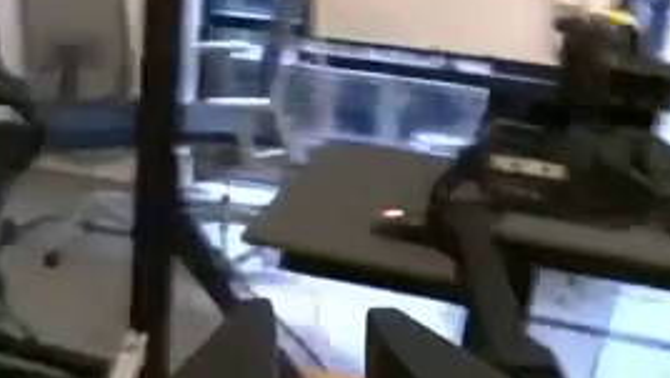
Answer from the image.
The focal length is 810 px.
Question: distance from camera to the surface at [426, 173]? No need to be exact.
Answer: 1.6 m

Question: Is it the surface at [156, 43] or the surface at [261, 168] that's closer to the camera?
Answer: the surface at [156, 43]

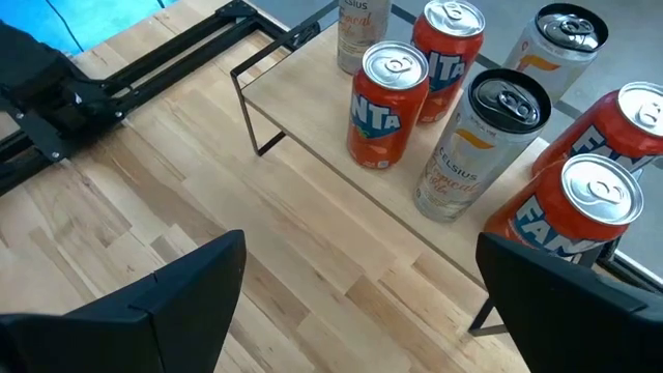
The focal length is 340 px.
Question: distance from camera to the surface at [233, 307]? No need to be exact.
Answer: 0.1 m

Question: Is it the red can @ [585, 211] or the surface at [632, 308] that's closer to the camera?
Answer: the surface at [632, 308]

